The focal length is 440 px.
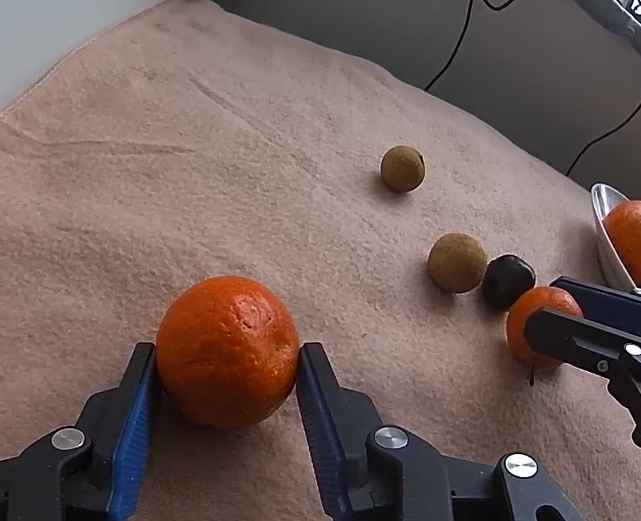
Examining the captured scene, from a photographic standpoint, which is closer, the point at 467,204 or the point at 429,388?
the point at 429,388

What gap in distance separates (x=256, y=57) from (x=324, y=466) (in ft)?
0.871

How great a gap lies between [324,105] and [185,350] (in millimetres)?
210

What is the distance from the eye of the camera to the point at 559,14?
398 millimetres

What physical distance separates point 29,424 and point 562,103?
588 mm

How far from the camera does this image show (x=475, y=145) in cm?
31.6

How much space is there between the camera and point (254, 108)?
23.3cm

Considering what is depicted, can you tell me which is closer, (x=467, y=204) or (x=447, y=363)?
(x=447, y=363)

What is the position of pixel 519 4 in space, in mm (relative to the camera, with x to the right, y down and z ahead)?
(237, -273, 399)

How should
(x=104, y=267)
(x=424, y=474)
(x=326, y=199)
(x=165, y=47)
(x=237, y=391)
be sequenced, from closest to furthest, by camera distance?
(x=424, y=474)
(x=237, y=391)
(x=104, y=267)
(x=326, y=199)
(x=165, y=47)

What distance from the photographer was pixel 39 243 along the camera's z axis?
0.412ft

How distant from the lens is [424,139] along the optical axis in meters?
0.290

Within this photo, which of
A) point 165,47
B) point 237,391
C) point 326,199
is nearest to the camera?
point 237,391

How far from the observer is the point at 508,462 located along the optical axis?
0.247 feet

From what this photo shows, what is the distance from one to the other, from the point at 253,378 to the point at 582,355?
12.7cm

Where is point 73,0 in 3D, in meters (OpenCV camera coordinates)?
(-0.115, -0.130, 0.165)

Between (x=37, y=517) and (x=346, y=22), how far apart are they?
50.3 centimetres

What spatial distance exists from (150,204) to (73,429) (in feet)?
0.346

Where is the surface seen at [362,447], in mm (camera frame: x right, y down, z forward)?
(9, 36, 79)

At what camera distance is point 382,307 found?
0.176m

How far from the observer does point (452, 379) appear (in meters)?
0.164

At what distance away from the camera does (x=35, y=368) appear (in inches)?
4.01

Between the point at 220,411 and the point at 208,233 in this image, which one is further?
the point at 208,233
